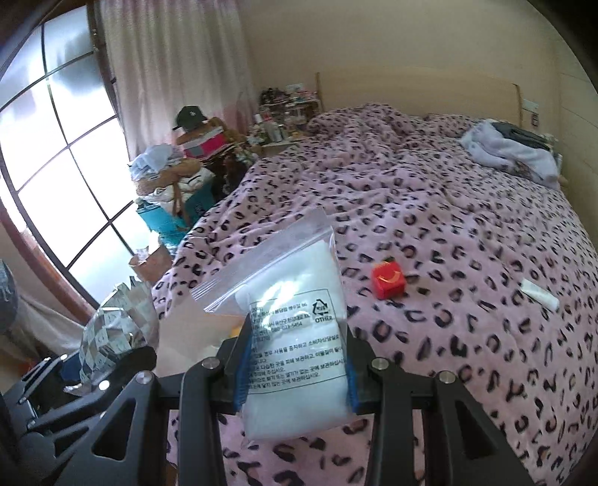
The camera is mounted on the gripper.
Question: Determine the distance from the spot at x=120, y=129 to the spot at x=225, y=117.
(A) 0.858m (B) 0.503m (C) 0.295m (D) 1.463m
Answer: (A)

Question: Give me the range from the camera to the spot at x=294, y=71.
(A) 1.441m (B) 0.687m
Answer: (A)

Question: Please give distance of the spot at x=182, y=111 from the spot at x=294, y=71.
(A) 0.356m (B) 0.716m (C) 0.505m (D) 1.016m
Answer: (D)

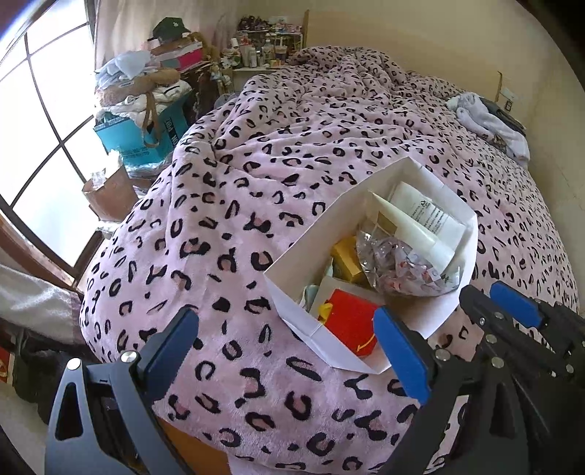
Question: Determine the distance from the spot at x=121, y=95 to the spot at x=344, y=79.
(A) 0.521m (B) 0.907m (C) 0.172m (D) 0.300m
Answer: (B)

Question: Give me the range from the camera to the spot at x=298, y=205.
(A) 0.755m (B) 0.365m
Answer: (B)

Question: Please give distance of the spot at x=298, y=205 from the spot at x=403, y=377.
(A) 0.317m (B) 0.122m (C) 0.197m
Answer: (A)

